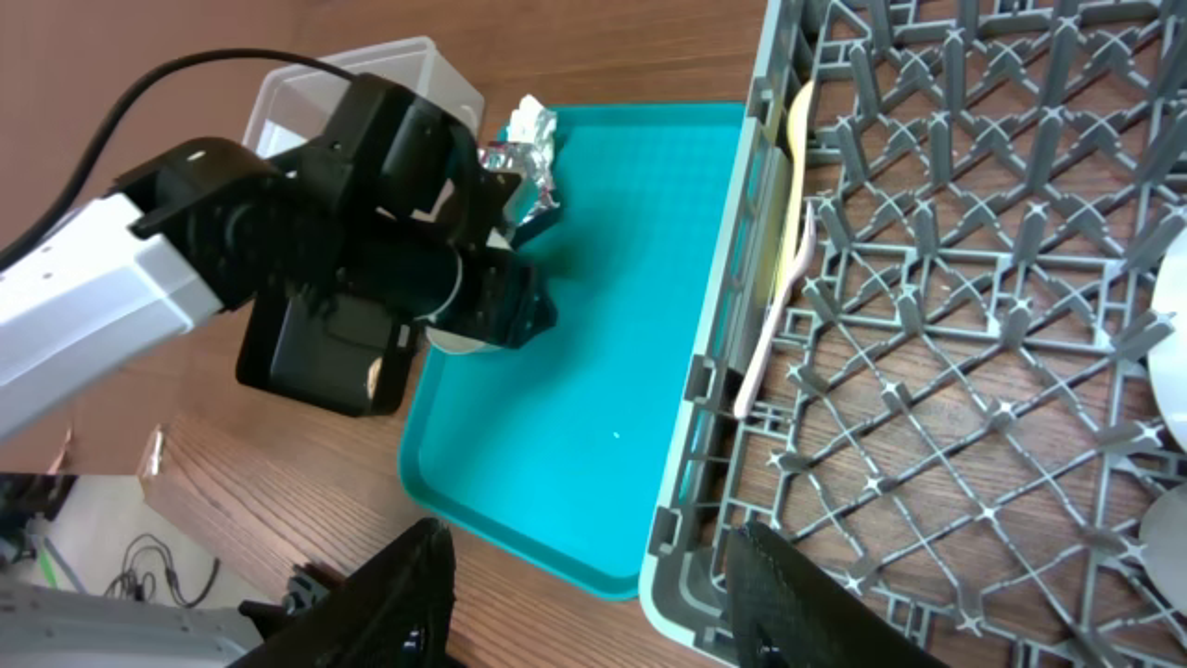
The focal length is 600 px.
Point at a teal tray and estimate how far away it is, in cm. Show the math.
Position in the image: (538, 435)
Edges: (512, 549), (613, 106)
Size in the image = sqrt((613 - 512)^2 + (549 - 106)^2) = 454 px
True size: about 41.5 cm
Depth = focal length * true size / size in the image = 600 * 41.5 / 454 = 54.8 cm
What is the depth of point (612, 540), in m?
0.48
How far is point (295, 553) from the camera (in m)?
0.68
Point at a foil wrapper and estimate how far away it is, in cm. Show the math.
Position in the image: (522, 156)
Edges: (517, 110), (522, 242)
Size in the image = sqrt((522 - 517)^2 + (242 - 110)^2) = 132 px
True size: about 12.4 cm
Depth = focal length * true size / size in the image = 600 * 12.4 / 132 = 56.4 cm
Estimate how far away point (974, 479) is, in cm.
36.2
